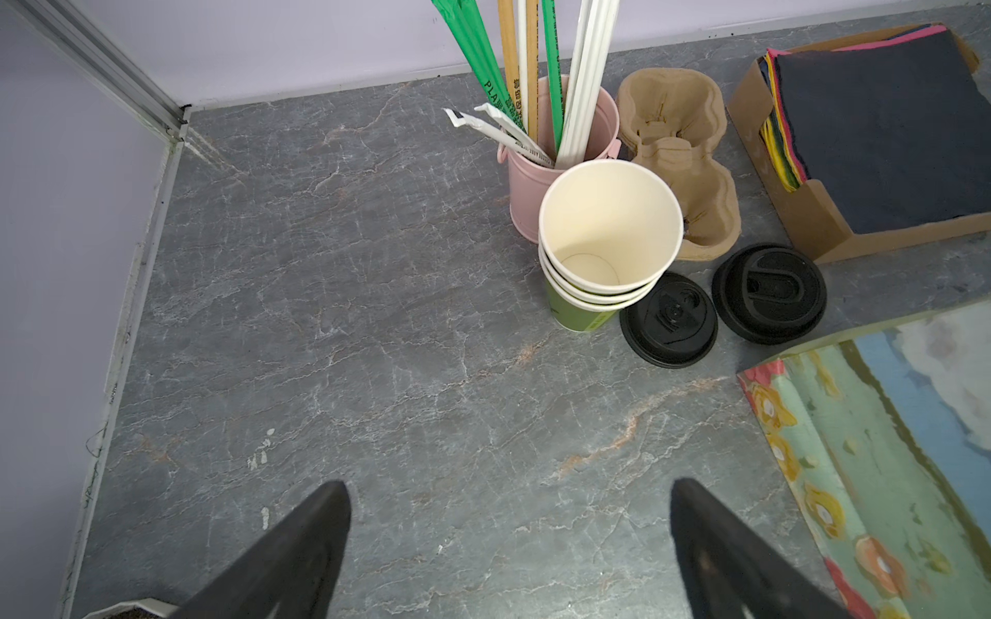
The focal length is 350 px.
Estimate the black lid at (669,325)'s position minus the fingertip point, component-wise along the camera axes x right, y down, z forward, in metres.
0.156, -0.033, 0.229

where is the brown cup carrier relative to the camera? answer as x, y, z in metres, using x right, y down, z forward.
0.194, -0.204, 0.395

